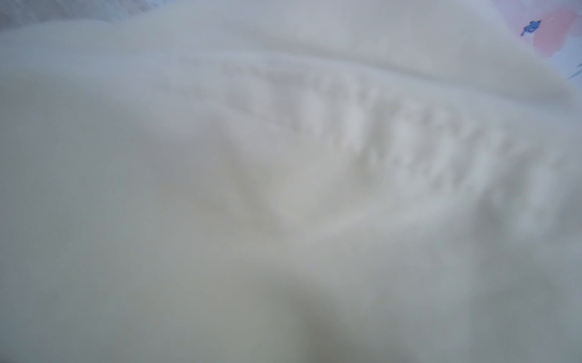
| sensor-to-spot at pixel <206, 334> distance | 7 cm |
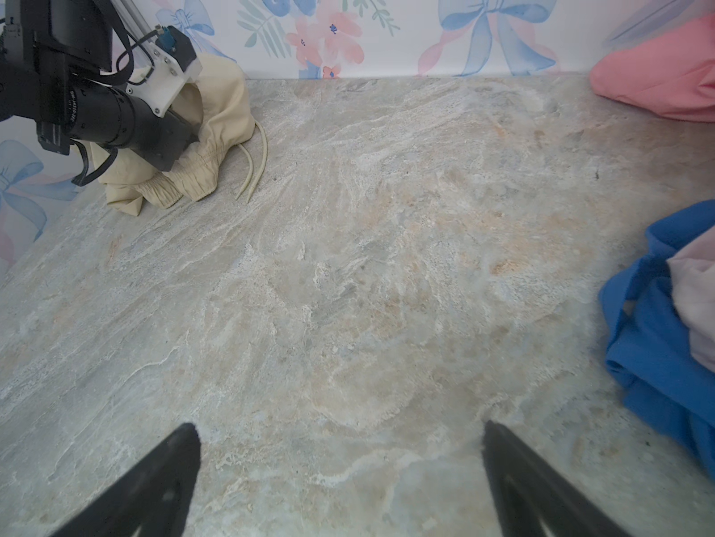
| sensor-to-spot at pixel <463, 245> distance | 32 cm |
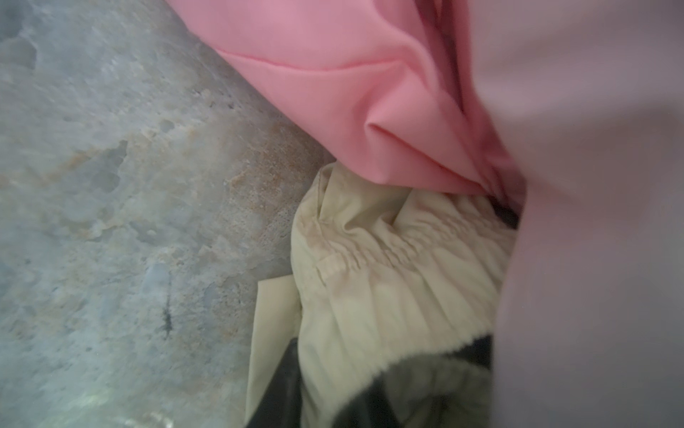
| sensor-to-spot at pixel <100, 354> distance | 9 cm |
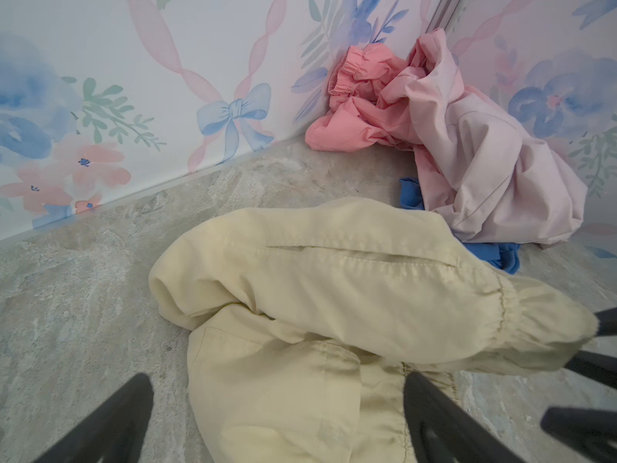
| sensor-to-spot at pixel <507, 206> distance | 41 cm |
